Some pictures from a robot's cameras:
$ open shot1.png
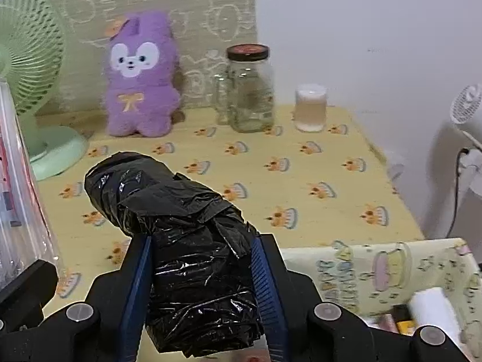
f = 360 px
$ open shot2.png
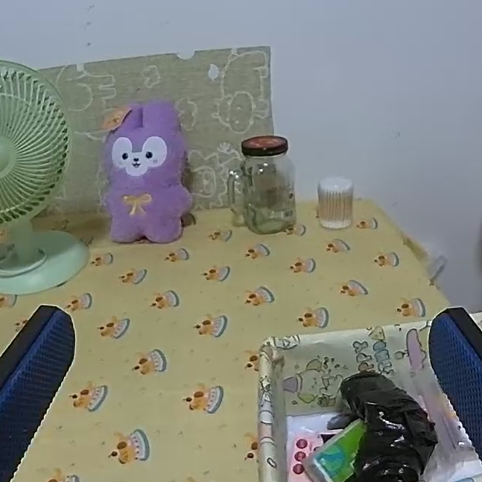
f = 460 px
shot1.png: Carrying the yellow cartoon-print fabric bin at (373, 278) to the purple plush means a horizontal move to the left in the frame.
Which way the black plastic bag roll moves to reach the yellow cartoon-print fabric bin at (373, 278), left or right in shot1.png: right.
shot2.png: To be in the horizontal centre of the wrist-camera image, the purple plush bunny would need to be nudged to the right.
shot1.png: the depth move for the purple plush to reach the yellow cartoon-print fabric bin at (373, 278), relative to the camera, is closer
